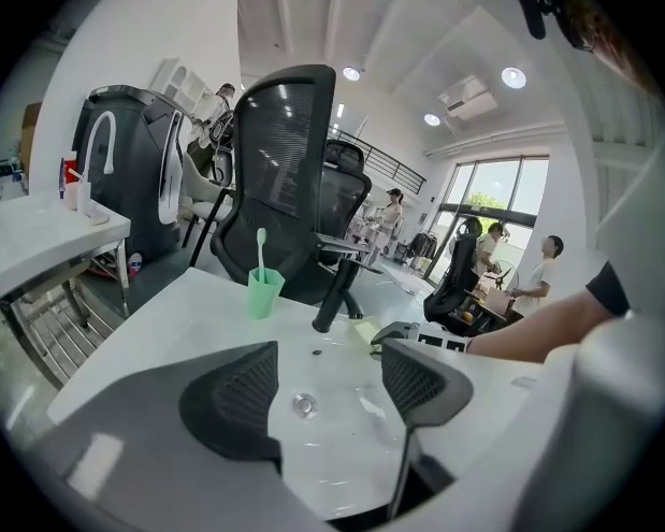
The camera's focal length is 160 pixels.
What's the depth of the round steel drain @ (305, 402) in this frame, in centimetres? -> It's roughly 20.1 centimetres from the lens.
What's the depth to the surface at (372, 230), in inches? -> Around 99.2 inches.
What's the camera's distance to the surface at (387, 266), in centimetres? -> 414.6 centimetres or so.
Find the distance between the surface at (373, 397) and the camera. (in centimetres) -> 24.7 centimetres, roughly.
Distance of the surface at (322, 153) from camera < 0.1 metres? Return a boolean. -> false
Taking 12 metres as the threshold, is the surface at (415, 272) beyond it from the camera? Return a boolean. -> false
